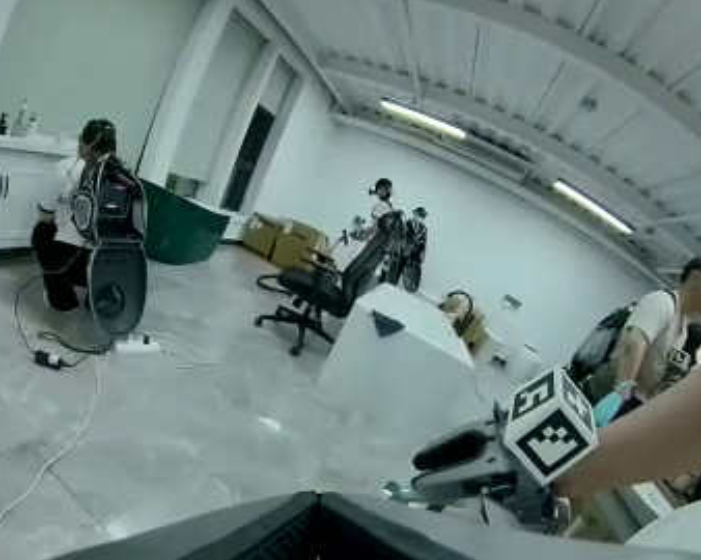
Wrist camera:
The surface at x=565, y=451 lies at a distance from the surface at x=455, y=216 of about 4.93 meters.
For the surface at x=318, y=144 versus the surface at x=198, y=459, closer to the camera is the surface at x=198, y=459.
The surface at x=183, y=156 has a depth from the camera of 3.06 meters.
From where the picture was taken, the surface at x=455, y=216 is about 4.82 meters away.
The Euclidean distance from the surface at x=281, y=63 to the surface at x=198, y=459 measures 4.48 meters.
